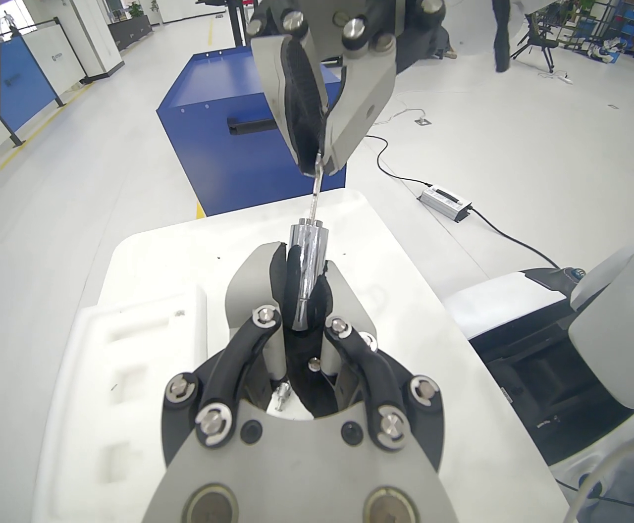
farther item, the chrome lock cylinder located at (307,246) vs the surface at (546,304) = surface at (546,304)
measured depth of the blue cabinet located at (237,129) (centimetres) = 48.9
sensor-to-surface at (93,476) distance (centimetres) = 24.3
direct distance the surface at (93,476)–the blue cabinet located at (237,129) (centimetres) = 59.5
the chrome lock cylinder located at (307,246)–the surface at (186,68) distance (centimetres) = 93.6
